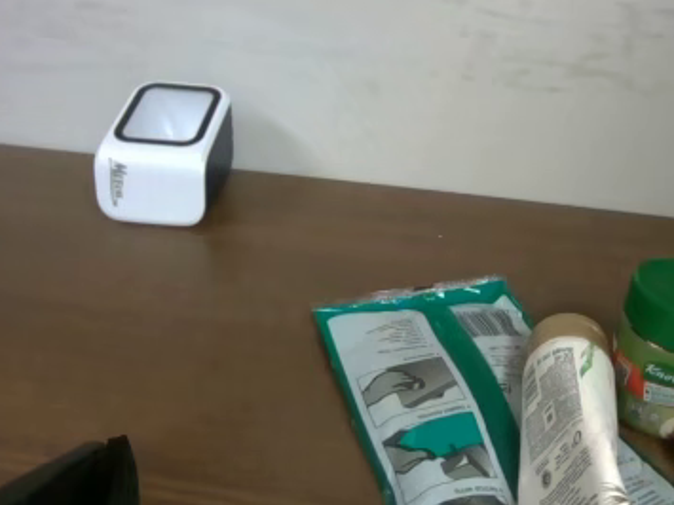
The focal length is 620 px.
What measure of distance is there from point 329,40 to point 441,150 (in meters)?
0.15

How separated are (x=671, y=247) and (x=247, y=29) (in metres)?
0.44

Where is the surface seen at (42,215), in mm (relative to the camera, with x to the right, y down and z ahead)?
(-243, -31, 554)

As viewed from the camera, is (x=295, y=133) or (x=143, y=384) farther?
(x=295, y=133)

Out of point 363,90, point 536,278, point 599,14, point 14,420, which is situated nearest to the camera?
point 14,420

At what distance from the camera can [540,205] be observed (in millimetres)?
596

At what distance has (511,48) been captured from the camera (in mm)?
541

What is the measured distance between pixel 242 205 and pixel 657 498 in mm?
422

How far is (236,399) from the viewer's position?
14.04 inches

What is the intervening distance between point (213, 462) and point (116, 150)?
0.30 m

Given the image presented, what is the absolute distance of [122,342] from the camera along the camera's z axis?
0.40 metres

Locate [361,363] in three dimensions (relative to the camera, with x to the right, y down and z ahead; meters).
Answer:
(0.015, 0.064, 0.358)

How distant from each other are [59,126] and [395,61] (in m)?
0.36

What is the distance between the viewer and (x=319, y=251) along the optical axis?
509 mm

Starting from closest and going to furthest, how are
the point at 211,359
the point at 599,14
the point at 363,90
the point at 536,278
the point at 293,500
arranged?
1. the point at 293,500
2. the point at 211,359
3. the point at 536,278
4. the point at 599,14
5. the point at 363,90

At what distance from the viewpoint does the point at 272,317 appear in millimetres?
425

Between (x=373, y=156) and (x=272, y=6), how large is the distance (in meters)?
0.17

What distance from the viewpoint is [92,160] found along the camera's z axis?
2.183 feet

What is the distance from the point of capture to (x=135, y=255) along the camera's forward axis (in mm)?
499

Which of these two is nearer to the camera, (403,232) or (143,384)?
(143,384)

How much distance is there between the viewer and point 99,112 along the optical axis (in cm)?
66.3

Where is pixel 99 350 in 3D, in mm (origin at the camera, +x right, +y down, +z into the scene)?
(-142, 59, 397)

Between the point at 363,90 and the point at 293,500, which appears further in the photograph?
the point at 363,90
